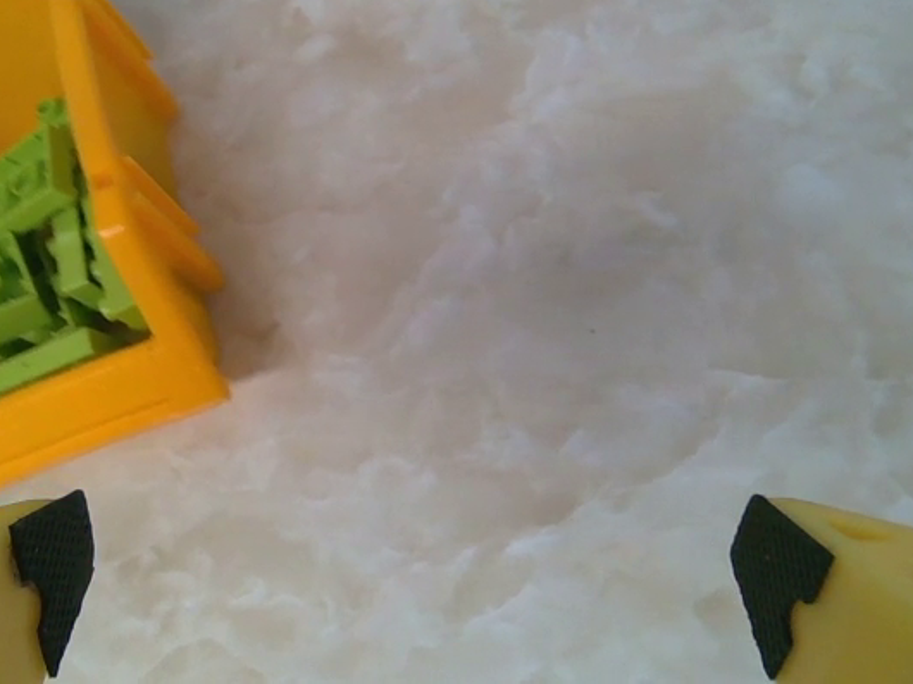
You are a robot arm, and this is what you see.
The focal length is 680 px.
Figure out whether the orange bin at column 61, row 409 lies left or right of the hand. left
From the fingertips, how far forward (along the gripper axis) is the orange bin at column 61, row 409? In inches, please. Just the number. 4.0
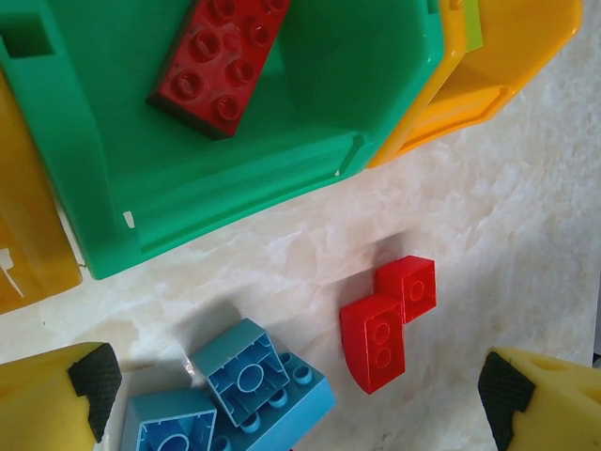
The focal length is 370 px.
Figure out whether the red lego at column 218, row 61 lies left or right of the hand. left
From the fingertips, how far forward (along the gripper axis) is the green bin at column 236, row 188? In inches, please. Just the number. 2.0
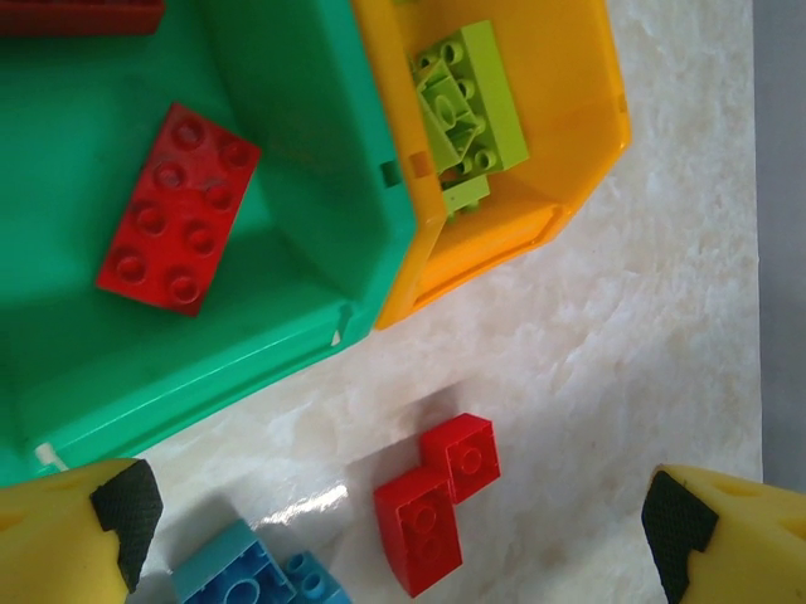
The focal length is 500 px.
Figure out whether the red lego at column 178, row 209 lies left or right of the hand. left
From the fingertips, how far forward (along the gripper axis) is the red lego at column 178, row 209? In inches, please. Just the number. 3.4
